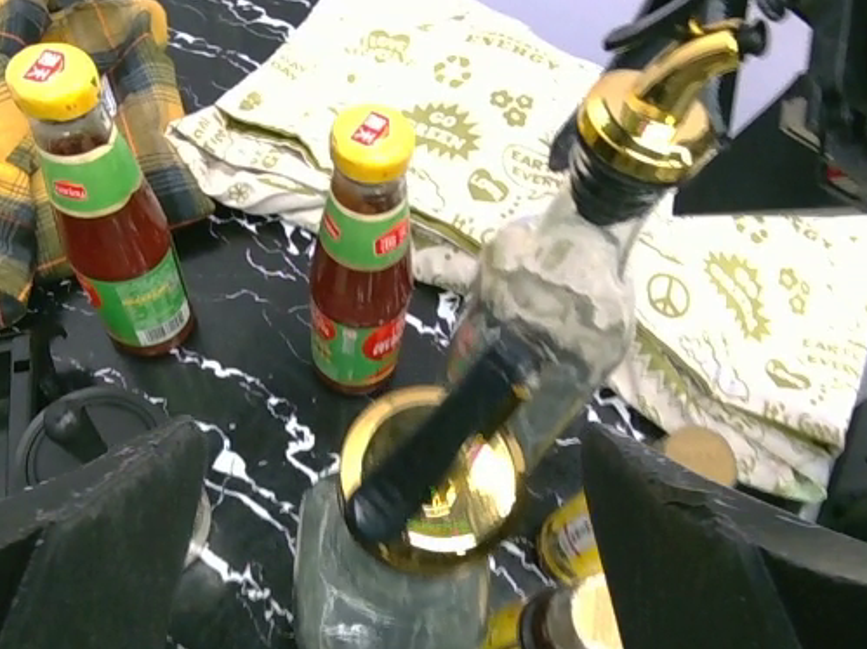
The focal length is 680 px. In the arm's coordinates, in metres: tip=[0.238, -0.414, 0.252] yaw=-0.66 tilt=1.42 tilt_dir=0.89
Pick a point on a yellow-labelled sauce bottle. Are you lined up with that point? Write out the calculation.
Yellow-labelled sauce bottle: at (548, 642)
Spot straight below the gripper: (396, 441)
Error right in the image ≈ 0.067 m
Error up in the image ≈ -0.024 m
Image right, in the arm's axes = (cos(yaw), sin(yaw)) = (cos(-0.66), sin(-0.66)) = (0.790, -0.613)
Image up, in the arm's axes = (-sin(yaw), cos(yaw)) = (0.613, 0.790)
Move = error right × image right + error up × image up = 0.067 × (0.790, -0.613) + (-0.024) × (0.613, 0.790) = (0.038, -0.060) m
New position = tip + move = (0.238, -0.414) + (0.038, -0.060) = (0.276, -0.474) m
Distance to move = √(0.038² + (-0.060)²) = 0.071 m
Lined up (within 0.02 m)? 0.071 ≥ 0.02, so no
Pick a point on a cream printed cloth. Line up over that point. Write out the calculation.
Cream printed cloth: at (756, 308)
Spot straight below the gripper: (396, 441)
Error right in the image ≈ 0.264 m
Error up in the image ≈ 0.203 m
Image right, in the arm's axes = (cos(yaw), sin(yaw)) = (cos(-0.66), sin(-0.66)) = (0.790, -0.613)
Image up, in the arm's axes = (-sin(yaw), cos(yaw)) = (0.613, 0.790)
Move = error right × image right + error up × image up = 0.264 × (0.790, -0.613) + 0.203 × (0.613, 0.790) = (0.333, -0.001) m
New position = tip + move = (0.238, -0.414) + (0.333, -0.001) = (0.571, -0.415) m
Distance to move = √(0.333² + (-0.001)²) = 0.333 m
Lined up already (within 0.02 m)? 0.333 ≥ 0.02, so no
